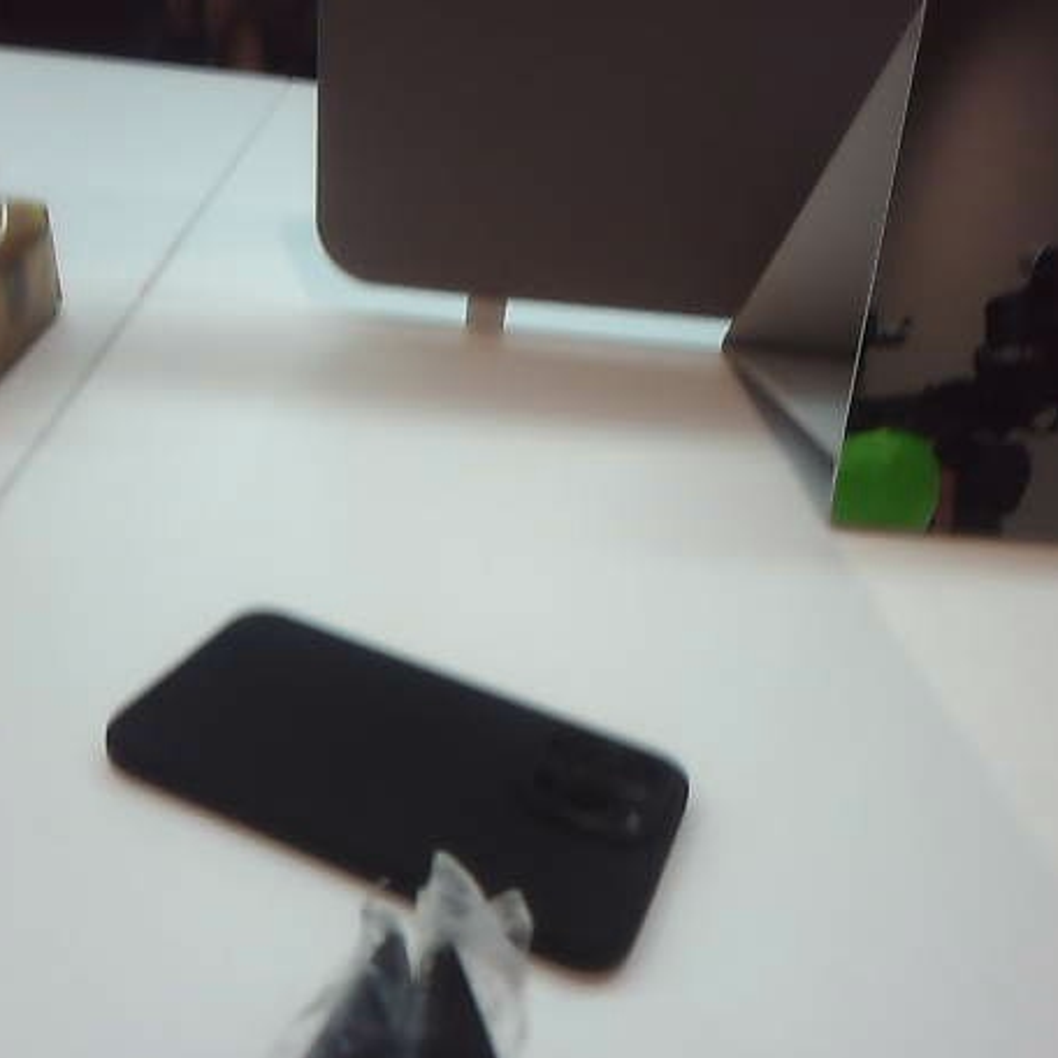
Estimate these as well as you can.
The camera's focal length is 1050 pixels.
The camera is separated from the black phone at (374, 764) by 30.6 cm.
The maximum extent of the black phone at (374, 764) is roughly 16.0 cm.
